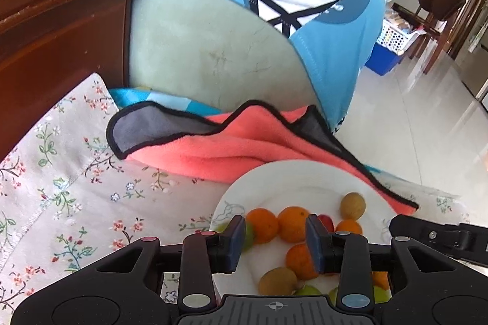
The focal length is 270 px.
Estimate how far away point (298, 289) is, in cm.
18.6
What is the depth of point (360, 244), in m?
0.09
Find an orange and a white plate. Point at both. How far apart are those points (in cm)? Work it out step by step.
Orange: at (263, 220), depth ≈ 21.6 cm
White plate: at (313, 186), depth ≈ 28.3 cm
Offset across the image ≈ 5.4 cm
Depth offset = 28.3 − 21.6 = 6.7 cm
Distance = √(offset across the image² + depth offset²) = √(5.4² + 6.7²) = 8.6 cm
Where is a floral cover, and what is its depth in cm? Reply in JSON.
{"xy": [62, 204], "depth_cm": 19.1}
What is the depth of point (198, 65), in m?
0.33
